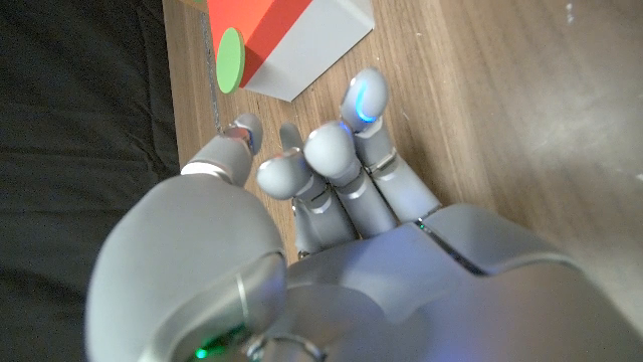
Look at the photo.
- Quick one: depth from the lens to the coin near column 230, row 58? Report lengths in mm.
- 180 millimeters
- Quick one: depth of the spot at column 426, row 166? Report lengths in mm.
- 155 millimeters
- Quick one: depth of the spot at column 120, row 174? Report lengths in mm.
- 519 millimeters
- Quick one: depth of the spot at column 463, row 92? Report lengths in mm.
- 138 millimeters
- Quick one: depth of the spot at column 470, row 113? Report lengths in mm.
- 135 millimeters
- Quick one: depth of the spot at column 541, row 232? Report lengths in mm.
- 116 millimeters
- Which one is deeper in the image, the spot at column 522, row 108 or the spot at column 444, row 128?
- the spot at column 444, row 128
